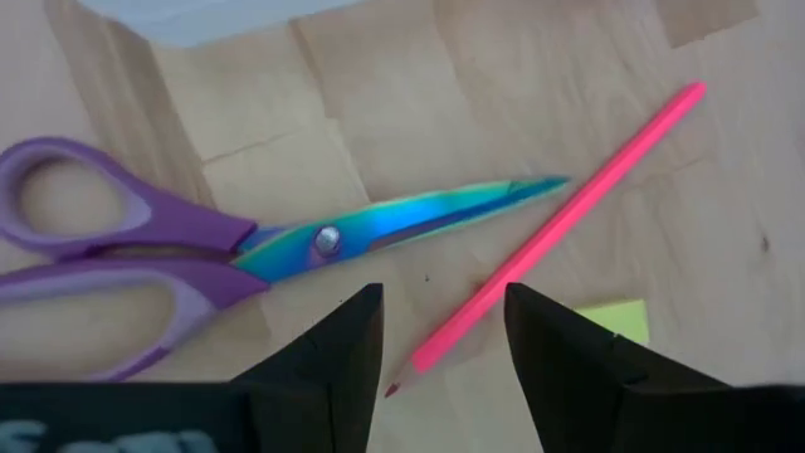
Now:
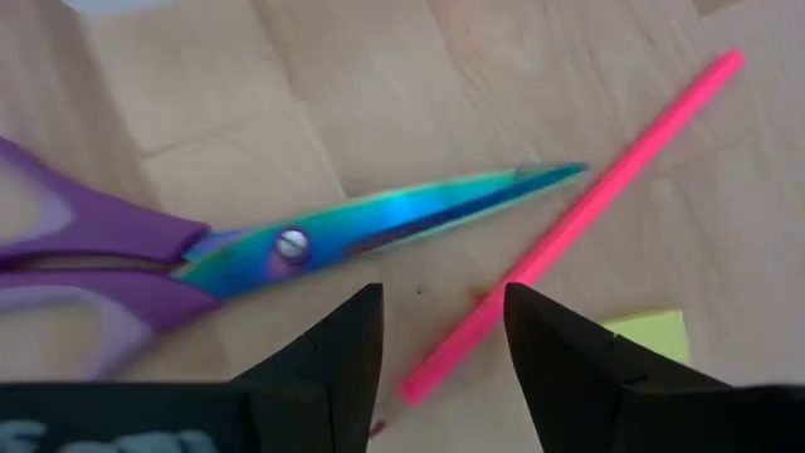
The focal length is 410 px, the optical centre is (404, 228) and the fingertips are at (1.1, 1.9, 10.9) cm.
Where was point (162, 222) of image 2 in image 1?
[221, 220]
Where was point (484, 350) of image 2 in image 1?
[481, 329]
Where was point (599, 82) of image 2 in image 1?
[583, 105]
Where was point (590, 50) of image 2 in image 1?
[577, 79]
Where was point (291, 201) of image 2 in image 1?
[323, 203]
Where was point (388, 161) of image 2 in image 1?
[404, 170]
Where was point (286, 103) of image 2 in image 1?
[321, 121]
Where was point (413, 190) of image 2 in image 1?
[425, 197]
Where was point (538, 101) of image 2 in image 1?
[532, 120]
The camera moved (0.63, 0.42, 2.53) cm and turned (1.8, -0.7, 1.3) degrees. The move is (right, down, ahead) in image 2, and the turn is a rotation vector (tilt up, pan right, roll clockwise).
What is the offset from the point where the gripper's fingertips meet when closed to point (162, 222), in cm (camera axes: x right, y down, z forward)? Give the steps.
Same point in image 1: (221, 220)
Lens distortion: small
With the camera's turn undone = (221, 220) rotated by (-1.8, 0.7, -1.3) degrees = (227, 237)
Shift in x = 227 - 162 = 65 px
Pixels from centre = 227 - 404 = -177 px
Depth = (focal length * move right - pixels from centre * move ahead) / shift = (410 * 0.63 - (-177) * 2.53) / 65 = (258.3 - (-447.81)) / 65 = 706.11 / 65 = 10.9 cm
Right of the camera = (x - centre x) * depth / focal length = (162 - 404) * 10.9 / 410 = -6.4 cm
Down from the camera = (y - centre y) * depth / focal length = (222 - 228) * 10.9 / 410 = -0.2 cm
Offset = (right, down, depth) - fingertips = (-6.4, -0.2, 10.9) - (1.1, 1.9, 10.9) = (-7.5, -2.1, 0.0) cm
Between the fingers? no
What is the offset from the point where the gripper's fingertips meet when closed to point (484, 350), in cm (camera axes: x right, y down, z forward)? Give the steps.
Same point in image 1: (481, 329)
Lens distortion: small
With the camera's turn undone = (481, 329) rotated by (-1.8, 0.7, -1.3) degrees = (489, 341)
Shift in y = 341 - 350 = -9 px, too small to triangulate
Depth ≈ 12.6 cm
Right of the camera = (x - centre x) * depth / focal length = (484 - 404) * 12.6 / 410 = 2.5 cm
Down from the camera = (y - centre y) * depth / focal length = (350 - 228) * 12.6 / 410 = 3.7 cm
Offset = (right, down, depth) - fingertips = (2.5, 3.7, 12.6) - (1.1, 1.9, 10.9) = (1.4, 1.8, 1.7) cm
Between the fingers? no
